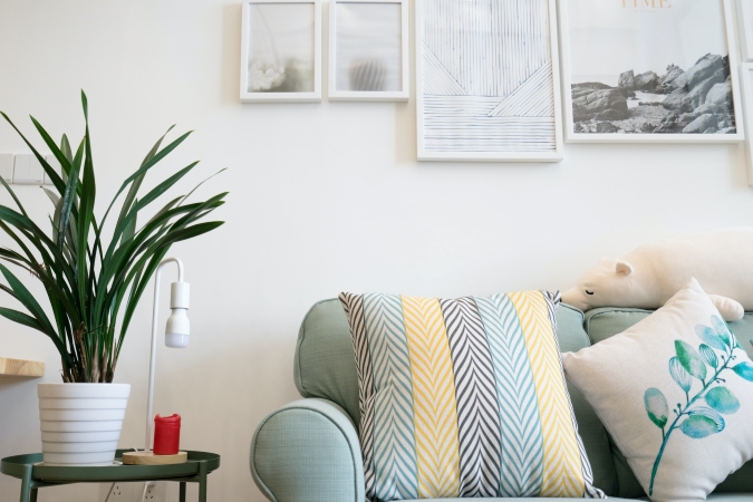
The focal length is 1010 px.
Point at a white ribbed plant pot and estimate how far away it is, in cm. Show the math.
Location: (81, 422)
Endpoints: (42, 450), (129, 386)
Size in pixels = √((129 - 42)² + (450 - 386)²) = 108 px
Physical size ≈ 19.5 cm
Depth = focal length × physical size / size in pixels = 1010 × 19.5 / 108 = 182.4 cm
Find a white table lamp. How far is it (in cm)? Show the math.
Location: (171, 329)
Endpoints: (146, 450), (180, 260)
Size in pixels = √((180 - 146)² + (450 - 260)²) = 193 px
Physical size ≈ 37.1 cm
Depth = focal length × physical size / size in pixels = 1010 × 37.1 / 193 = 194.2 cm
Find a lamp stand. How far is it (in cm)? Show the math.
Location: (155, 347)
Endpoints: (144, 450), (169, 258)
Size in pixels = √((169 - 144)² + (450 - 258)²) = 194 px
Physical size ≈ 39.4 cm
Depth = focal length × physical size / size in pixels = 1010 × 39.4 / 194 = 205.1 cm
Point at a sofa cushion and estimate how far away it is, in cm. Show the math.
Location: (343, 379)
Endpoints: (296, 348), (604, 428)
Size in pixels = √((604 - 296)² + (428 - 348)²) = 318 px
Physical size ≈ 64.7 cm
Depth = focal length × physical size / size in pixels = 1010 × 64.7 / 318 = 205.5 cm
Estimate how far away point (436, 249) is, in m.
2.358
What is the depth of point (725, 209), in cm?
240.5
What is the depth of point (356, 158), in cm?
239.5
